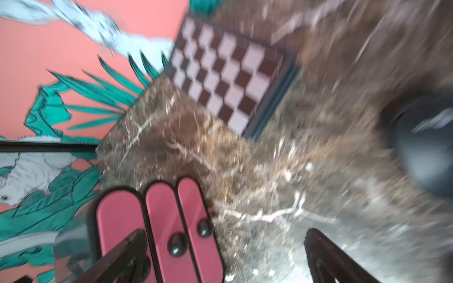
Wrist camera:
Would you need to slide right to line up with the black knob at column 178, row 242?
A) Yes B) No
B
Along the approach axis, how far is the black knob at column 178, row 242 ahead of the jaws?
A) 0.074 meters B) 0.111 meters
A
